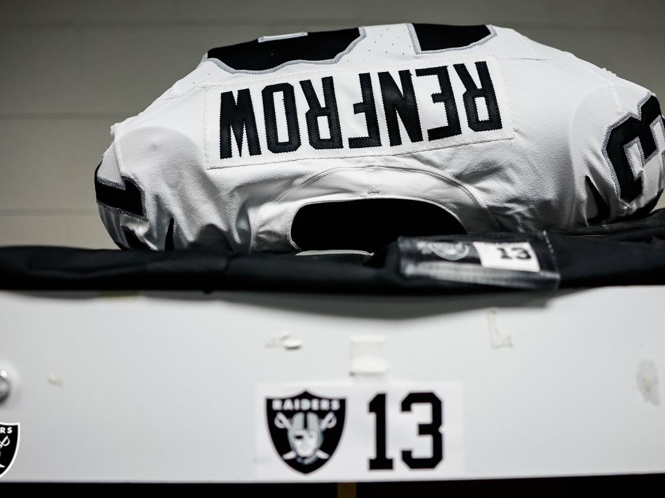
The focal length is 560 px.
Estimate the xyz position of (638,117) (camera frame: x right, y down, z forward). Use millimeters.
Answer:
(288, -124, 513)

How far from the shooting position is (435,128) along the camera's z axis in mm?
503

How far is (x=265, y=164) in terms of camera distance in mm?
511

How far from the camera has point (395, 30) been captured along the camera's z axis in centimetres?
59

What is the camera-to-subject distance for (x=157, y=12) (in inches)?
46.6

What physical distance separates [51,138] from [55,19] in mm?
247

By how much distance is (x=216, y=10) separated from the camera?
1.18 metres

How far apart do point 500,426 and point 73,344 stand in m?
0.32

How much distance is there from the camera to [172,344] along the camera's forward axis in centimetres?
42

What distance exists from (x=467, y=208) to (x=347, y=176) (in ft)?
0.38

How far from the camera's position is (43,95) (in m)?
1.19

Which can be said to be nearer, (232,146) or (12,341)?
(12,341)

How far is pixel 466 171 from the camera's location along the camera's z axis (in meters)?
0.50

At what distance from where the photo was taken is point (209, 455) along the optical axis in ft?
1.36

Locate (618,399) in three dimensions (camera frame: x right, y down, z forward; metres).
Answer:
(0.21, 0.11, 0.40)

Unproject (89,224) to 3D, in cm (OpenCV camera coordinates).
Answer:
(-49, -5, 117)

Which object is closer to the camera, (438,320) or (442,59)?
(438,320)

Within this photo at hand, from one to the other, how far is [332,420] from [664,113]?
109 cm

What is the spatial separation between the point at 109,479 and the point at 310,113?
0.34m

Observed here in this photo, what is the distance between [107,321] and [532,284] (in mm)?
311

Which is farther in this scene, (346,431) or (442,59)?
(442,59)
